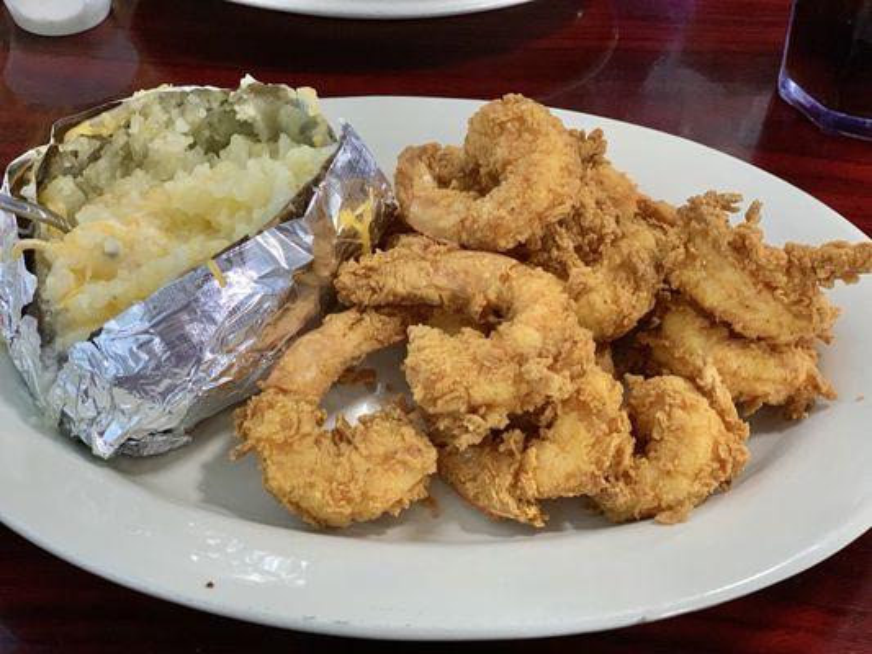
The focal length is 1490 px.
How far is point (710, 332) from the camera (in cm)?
44.3
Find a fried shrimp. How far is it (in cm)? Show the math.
Location: (470, 355)
Edges: (346, 264), (568, 394)
Span in the image = sqrt((568 - 346)^2 + (394 - 264)^2) = 257 px
Real span ≈ 7.3 cm
Depth = focal length * real span / span in the image = 1490 * 7.3 / 257 = 42.3 cm
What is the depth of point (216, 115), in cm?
48.1
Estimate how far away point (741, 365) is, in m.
0.44
